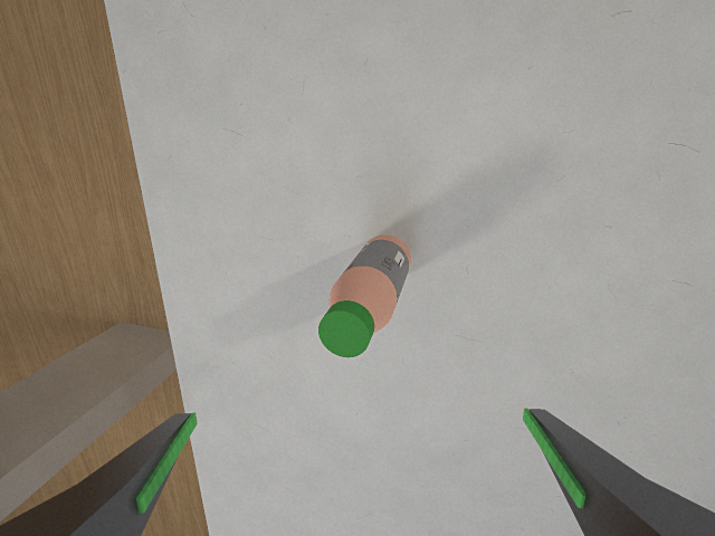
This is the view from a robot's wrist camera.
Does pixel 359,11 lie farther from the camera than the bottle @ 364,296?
Yes
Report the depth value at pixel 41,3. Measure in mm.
In camera coordinates, pixel 41,3 has a depth of 1184 millimeters.
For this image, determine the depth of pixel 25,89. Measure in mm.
In camera coordinates, pixel 25,89 has a depth of 1318 millimeters.
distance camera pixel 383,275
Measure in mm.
From the lens, pixel 383,275 is about 241 millimeters away.
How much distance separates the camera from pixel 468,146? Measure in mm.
The z-distance from the camera to pixel 468,146 is 272 millimeters.
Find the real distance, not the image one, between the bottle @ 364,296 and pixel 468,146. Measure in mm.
The vector from the bottle @ 364,296 to pixel 468,146 has a length of 142 millimeters.
